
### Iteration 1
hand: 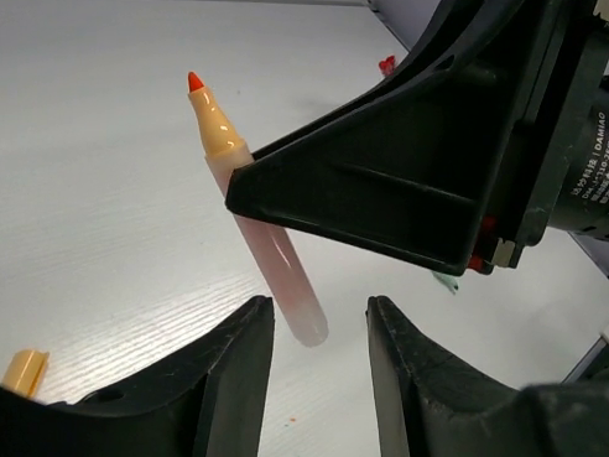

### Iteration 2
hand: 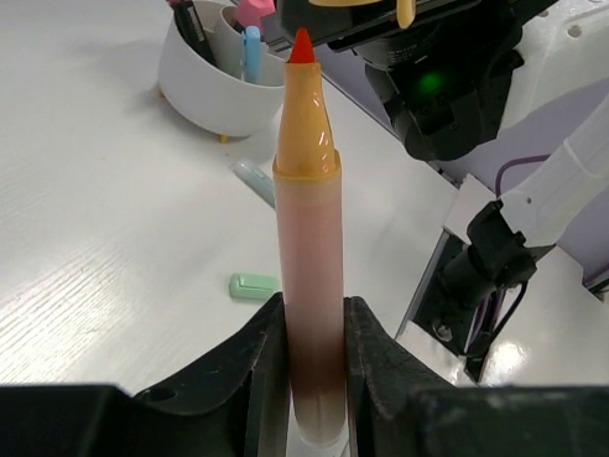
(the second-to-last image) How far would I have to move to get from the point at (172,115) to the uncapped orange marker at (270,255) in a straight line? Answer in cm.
42.3 centimeters

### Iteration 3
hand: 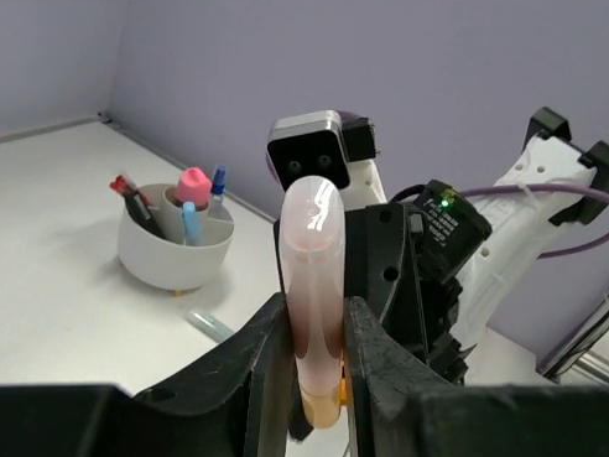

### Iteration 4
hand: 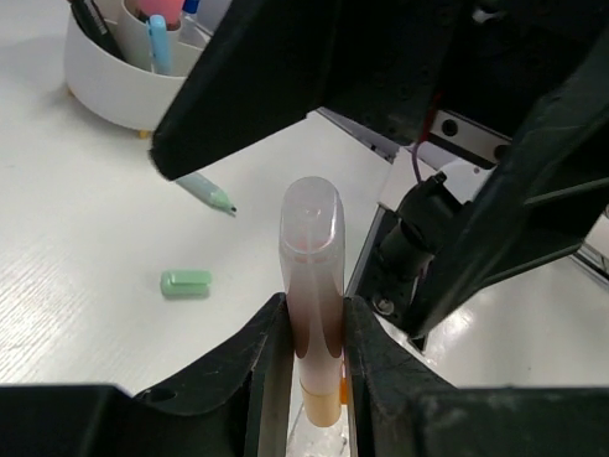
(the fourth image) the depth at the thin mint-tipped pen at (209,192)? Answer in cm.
56.2 centimeters

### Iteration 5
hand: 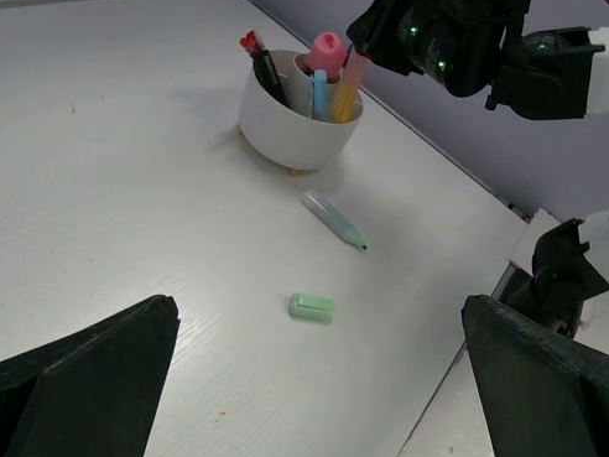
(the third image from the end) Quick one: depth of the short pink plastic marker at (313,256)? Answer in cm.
10.5 centimeters
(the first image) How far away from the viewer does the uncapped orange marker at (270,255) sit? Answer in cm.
17.7 centimeters

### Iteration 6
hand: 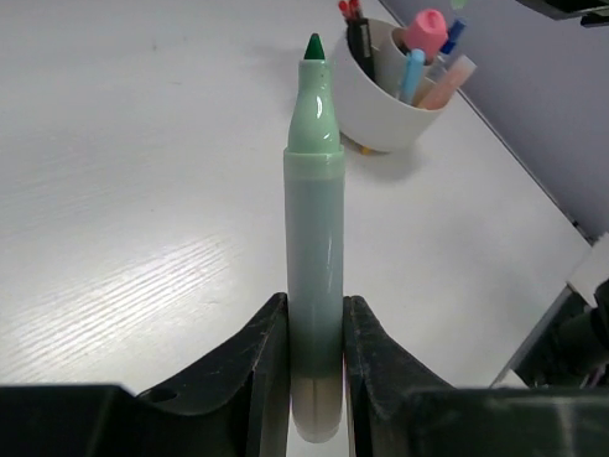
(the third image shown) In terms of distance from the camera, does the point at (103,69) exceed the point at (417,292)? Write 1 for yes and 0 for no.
1
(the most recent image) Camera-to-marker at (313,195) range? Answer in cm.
11.0 centimeters
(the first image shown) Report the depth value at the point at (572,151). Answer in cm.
15.1 centimeters
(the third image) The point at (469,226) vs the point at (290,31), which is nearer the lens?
the point at (469,226)
